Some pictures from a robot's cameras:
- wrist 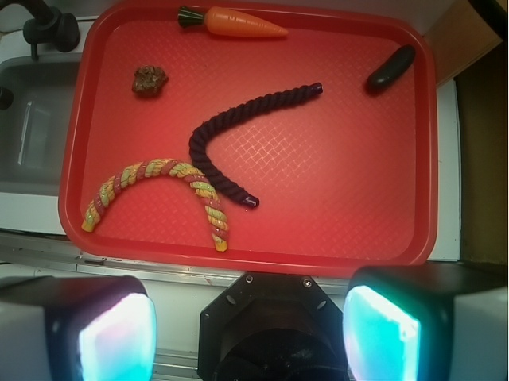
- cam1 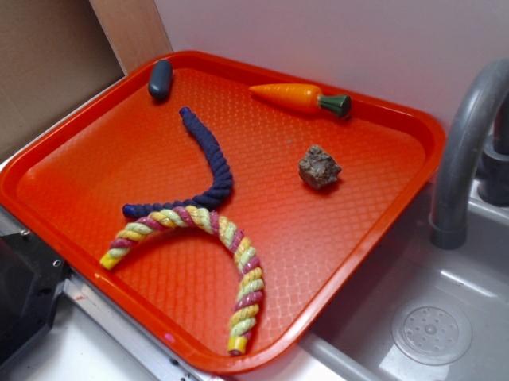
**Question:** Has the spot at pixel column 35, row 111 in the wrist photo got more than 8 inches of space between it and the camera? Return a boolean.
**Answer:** true

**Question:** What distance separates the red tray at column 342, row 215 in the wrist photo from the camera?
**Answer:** 11.1 inches

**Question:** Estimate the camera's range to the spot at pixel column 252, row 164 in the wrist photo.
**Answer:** 11.3 inches

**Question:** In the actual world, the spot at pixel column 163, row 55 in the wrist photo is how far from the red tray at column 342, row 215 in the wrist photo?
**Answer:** 10.9 inches

